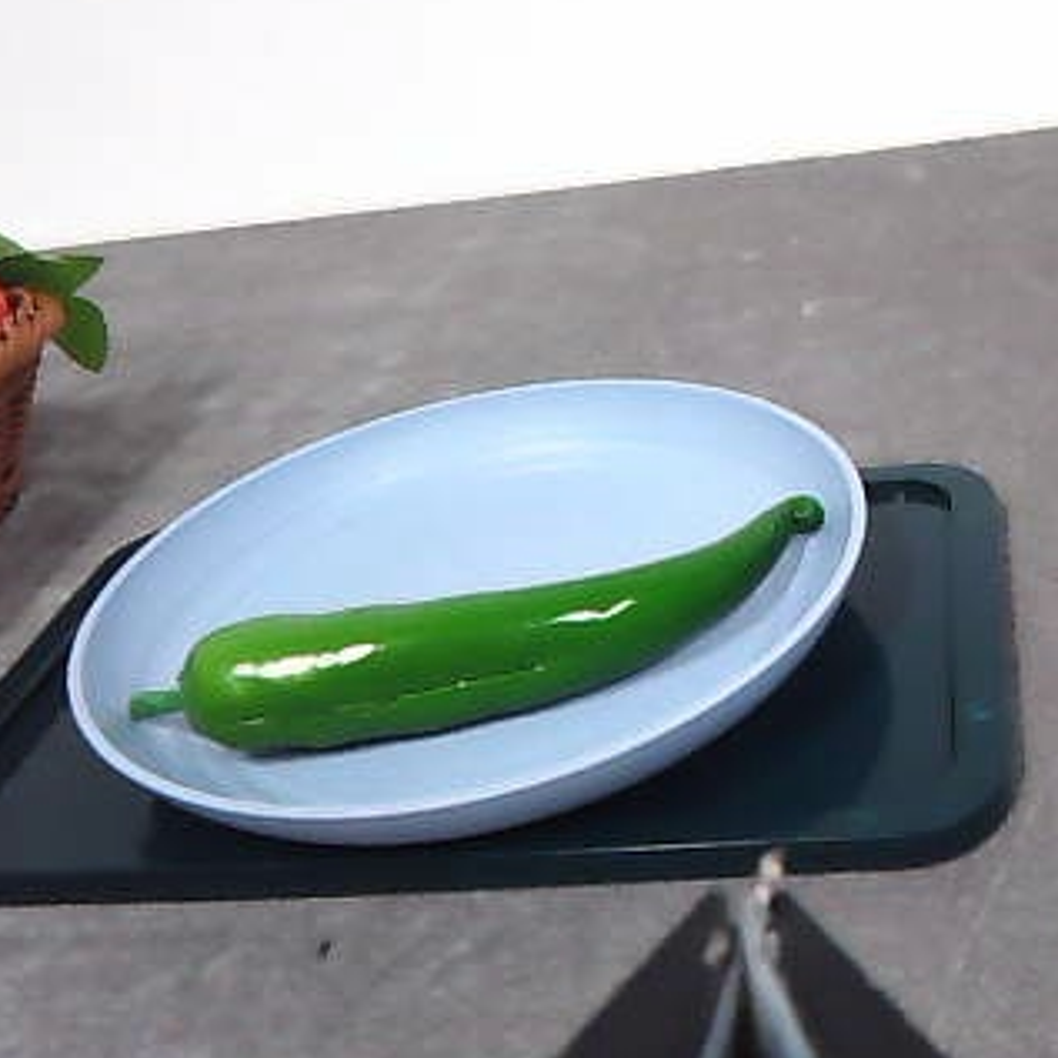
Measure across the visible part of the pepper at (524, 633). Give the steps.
Real size ~ 14.3 cm
Edge pixels: (172, 714), (761, 580)
Size in the image = sqrt((761 - 172)**2 + (714 - 580)**2) = 604 px
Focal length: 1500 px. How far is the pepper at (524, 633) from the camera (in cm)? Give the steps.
Distance = focal length * real size / size in the image = 1500 * 14.3 / 604 = 35.5 cm
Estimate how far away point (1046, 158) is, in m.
0.678
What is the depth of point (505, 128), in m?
0.738
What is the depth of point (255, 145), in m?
0.756
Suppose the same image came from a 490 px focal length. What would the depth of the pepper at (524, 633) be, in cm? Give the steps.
Distance = focal length * real size / size in the image = 490 * 14.3 / 604 = 11.6 cm
